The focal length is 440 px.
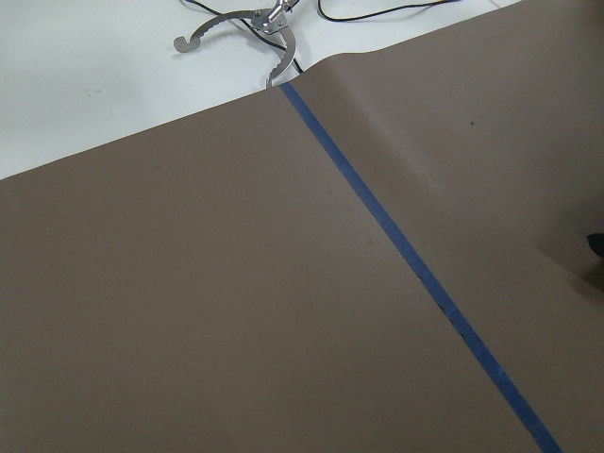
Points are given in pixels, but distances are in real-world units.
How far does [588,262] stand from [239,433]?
0.260m

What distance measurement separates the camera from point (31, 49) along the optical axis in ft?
1.876

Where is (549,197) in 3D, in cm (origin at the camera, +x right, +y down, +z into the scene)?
(18.9, -2.4, 33.6)

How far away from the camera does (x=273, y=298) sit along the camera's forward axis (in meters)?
0.291

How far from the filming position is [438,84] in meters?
0.398

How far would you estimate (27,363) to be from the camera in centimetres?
26.9

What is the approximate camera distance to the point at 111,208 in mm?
326

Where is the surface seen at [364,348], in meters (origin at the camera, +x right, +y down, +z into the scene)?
(0.039, 0.075, 0.274)

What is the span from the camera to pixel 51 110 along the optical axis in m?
0.518

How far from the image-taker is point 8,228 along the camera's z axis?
31.6 cm

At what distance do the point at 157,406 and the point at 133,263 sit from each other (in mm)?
98

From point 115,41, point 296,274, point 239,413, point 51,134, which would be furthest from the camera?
point 115,41

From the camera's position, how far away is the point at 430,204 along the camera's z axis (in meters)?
0.330

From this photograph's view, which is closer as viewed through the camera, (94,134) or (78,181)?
(78,181)

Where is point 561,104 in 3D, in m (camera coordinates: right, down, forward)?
(0.229, -0.111, 0.388)

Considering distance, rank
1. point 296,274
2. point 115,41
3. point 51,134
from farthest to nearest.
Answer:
1. point 115,41
2. point 51,134
3. point 296,274

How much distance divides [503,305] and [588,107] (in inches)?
8.71

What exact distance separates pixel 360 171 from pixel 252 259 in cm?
11.1

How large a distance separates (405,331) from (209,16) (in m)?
0.533

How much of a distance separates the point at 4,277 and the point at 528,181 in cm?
38.9

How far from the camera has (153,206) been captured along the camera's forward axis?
1.076ft

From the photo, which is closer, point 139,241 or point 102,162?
point 139,241

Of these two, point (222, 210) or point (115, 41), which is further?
point (115, 41)
